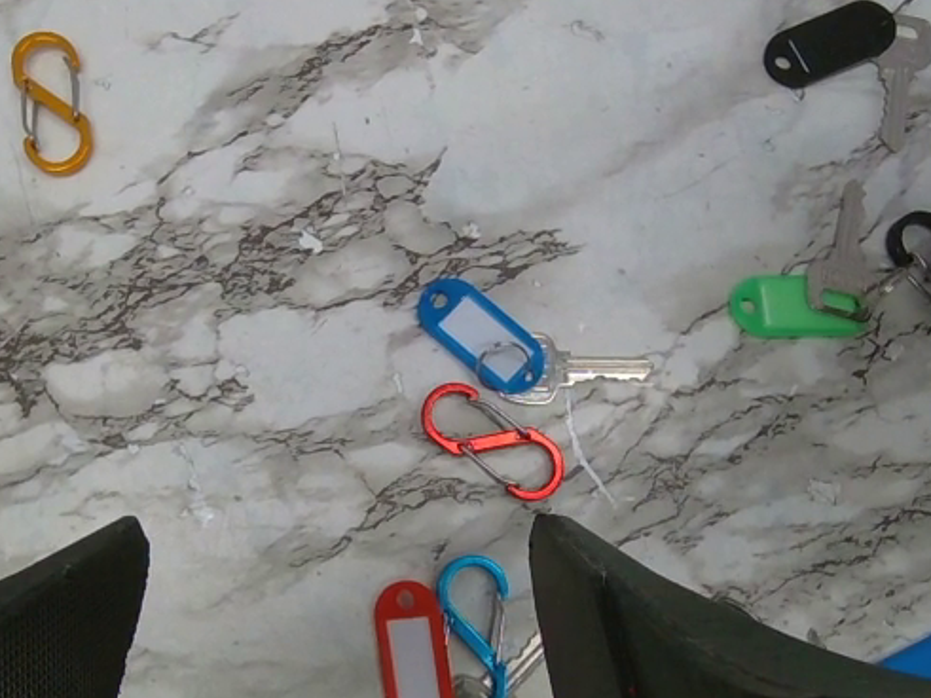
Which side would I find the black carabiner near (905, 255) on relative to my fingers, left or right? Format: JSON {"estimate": "right"}
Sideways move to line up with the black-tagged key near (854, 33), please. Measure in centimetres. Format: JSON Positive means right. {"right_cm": 18.3}
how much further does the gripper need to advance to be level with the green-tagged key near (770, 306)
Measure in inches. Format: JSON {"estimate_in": 4.5}
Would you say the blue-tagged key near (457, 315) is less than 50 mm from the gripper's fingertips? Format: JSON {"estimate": false}
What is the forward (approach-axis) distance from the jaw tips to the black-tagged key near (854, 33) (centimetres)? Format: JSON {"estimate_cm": 20.1}
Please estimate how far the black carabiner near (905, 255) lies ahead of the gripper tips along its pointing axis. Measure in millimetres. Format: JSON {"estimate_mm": 128}
